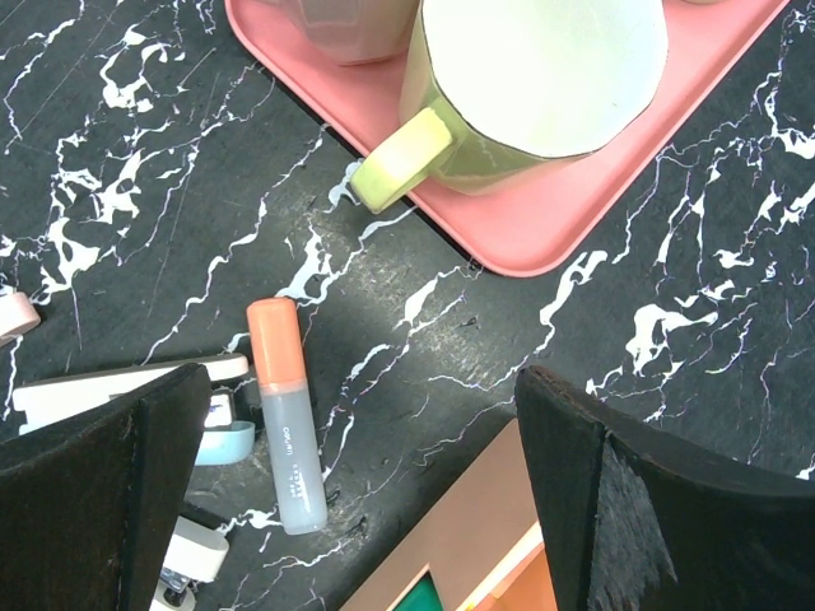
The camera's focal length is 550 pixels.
- If the orange-capped glue stick at (x=287, y=414) got shoved away from the yellow-green cup at (x=522, y=75), would it move to the right from the camera's view?
[a] yes
[b] no
- b
- To slide the orange-capped glue stick at (x=287, y=414) away from the yellow-green cup at (x=522, y=75), which way should I push it, left or right, from the camera's view?
[a] right
[b] left
- b
- If a point cloud filter discards everything nearer than a cutoff distance, which of the orange-capped glue stick at (x=287, y=414) or the yellow-green cup at (x=522, y=75) could survive while the other is cut?
[a] the yellow-green cup
[b] the orange-capped glue stick
- b
